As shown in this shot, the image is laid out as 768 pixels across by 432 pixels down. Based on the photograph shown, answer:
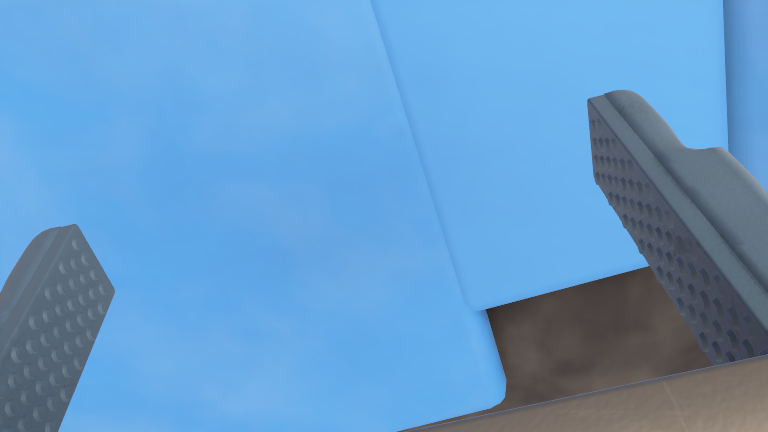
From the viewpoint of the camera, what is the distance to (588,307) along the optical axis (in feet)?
1.068

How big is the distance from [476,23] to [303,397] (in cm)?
18.1

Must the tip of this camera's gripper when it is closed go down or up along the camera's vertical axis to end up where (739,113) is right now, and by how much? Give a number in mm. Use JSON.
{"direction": "up", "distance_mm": 33}

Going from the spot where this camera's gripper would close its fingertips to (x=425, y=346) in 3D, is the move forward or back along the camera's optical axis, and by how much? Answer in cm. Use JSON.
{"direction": "forward", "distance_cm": 14.9}

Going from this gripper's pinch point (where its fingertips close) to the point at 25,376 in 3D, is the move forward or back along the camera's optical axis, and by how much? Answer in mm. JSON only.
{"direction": "back", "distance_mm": 31}

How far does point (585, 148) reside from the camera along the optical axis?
0.838 ft

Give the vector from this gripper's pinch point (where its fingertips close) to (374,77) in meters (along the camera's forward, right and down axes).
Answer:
(0.082, 0.007, -0.043)

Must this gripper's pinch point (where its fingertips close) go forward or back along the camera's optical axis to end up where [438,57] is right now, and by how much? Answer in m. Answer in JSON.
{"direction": "forward", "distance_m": 0.080}

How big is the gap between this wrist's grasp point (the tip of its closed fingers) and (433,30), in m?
0.097

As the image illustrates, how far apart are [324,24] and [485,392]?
18.2cm

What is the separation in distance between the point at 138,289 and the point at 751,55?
0.783 feet

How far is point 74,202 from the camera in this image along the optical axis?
256 mm

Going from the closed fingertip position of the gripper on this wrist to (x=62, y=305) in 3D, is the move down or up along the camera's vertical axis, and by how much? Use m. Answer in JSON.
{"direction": "down", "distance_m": 0.021}

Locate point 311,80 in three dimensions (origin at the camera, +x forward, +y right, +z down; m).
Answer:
(0.236, -0.024, -0.045)

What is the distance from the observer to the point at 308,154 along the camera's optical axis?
251mm

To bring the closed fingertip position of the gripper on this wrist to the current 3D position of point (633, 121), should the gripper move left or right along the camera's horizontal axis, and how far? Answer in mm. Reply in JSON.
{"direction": "right", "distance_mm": 57}

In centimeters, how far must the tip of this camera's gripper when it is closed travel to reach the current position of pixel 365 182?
10.4

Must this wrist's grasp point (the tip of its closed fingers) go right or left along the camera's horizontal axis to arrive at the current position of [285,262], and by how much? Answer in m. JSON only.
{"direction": "left", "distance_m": 0.028}

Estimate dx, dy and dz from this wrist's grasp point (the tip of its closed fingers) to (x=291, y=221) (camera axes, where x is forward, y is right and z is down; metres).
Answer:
(0.111, -0.025, 0.006)

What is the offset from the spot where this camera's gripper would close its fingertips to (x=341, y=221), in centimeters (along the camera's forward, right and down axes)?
(11.2, -0.6, 0.6)
